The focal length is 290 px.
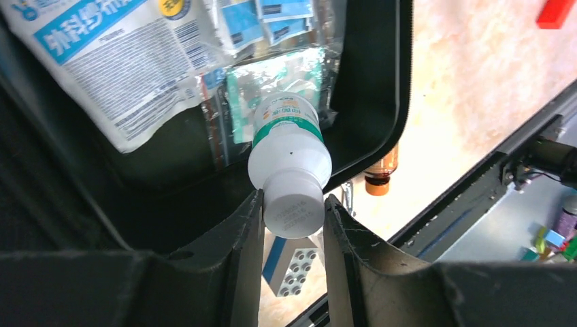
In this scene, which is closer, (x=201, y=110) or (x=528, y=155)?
(x=201, y=110)

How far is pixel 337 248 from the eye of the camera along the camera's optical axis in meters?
0.081

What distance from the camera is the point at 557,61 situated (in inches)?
20.83

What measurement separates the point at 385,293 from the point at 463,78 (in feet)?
1.450

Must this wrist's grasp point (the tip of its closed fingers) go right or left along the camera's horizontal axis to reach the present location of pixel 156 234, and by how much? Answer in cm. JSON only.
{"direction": "left", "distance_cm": 9.3}

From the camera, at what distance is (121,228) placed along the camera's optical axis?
6.52 inches

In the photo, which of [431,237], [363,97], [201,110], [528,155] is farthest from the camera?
[528,155]

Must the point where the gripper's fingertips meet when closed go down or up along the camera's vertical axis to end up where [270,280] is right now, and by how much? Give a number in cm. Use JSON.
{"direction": "down", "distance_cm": 11.3}

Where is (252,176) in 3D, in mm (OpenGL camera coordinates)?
(-22, -7, -158)

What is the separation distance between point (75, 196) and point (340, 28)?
8.56 inches

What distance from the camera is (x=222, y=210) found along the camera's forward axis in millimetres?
224

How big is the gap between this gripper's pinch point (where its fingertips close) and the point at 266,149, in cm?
3.1

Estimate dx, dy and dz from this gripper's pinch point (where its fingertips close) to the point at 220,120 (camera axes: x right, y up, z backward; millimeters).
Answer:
(-56, 53, -78)

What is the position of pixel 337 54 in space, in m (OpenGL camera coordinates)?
(0.039, 0.094, -0.254)

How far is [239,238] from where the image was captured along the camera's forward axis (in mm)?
88

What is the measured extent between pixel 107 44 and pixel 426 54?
1.079 ft

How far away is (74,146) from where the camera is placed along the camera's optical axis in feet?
0.507

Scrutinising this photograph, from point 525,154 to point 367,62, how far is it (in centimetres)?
54.2

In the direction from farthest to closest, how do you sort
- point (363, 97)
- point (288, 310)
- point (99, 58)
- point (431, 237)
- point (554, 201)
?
point (554, 201), point (431, 237), point (288, 310), point (363, 97), point (99, 58)

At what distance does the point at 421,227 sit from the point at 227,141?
1.327 feet

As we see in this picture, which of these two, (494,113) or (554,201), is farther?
(554,201)

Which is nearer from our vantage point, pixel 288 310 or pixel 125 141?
pixel 125 141

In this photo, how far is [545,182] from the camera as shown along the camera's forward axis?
738 millimetres

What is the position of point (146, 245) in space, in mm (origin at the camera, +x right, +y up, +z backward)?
(-91, -51, -181)

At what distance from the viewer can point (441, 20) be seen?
0.339 metres

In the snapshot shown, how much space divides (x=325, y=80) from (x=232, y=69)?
0.087 metres

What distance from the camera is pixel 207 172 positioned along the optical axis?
0.251m
